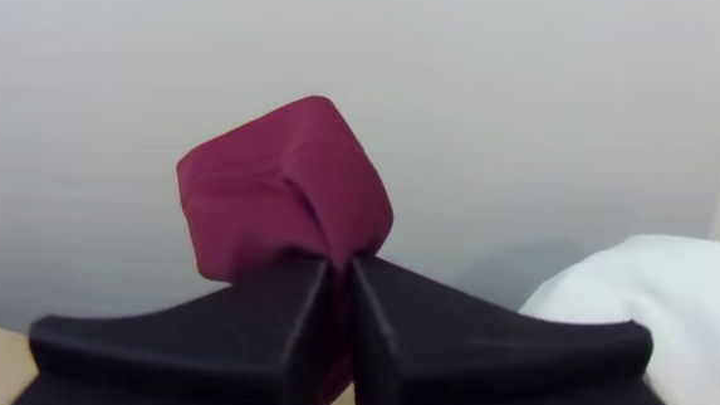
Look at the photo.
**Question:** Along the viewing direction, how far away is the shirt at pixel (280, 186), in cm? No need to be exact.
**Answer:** 11

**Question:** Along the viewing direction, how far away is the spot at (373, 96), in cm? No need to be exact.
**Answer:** 39

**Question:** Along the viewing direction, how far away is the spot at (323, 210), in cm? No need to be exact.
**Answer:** 10

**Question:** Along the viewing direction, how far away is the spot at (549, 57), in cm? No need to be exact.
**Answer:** 39

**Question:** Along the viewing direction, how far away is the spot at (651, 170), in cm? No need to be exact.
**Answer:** 48

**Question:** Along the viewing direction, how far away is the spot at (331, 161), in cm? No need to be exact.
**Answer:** 11

